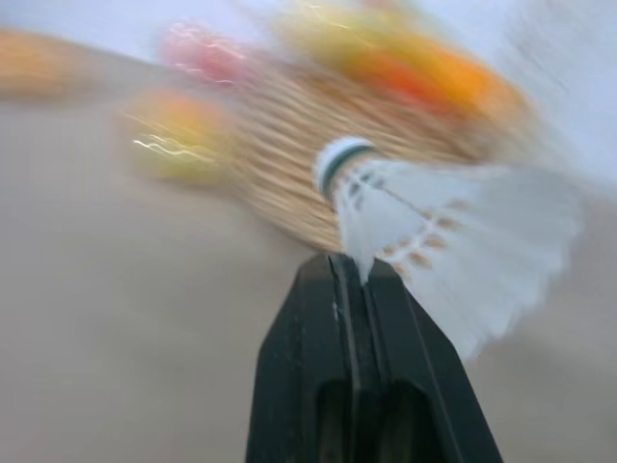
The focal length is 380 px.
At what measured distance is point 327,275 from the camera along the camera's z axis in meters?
0.076

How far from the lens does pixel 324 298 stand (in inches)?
2.77

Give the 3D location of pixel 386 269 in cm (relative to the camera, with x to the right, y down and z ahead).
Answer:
(1.6, 0.8, 7.8)

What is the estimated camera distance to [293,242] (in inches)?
8.91

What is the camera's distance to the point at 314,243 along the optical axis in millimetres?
207

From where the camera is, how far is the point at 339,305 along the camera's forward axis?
2.74 inches

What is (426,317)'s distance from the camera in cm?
7.1

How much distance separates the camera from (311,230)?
0.208 metres

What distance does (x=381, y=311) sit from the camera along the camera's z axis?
0.067 meters

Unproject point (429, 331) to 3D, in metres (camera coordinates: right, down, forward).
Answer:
(0.022, 0.018, 0.067)

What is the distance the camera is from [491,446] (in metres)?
0.054
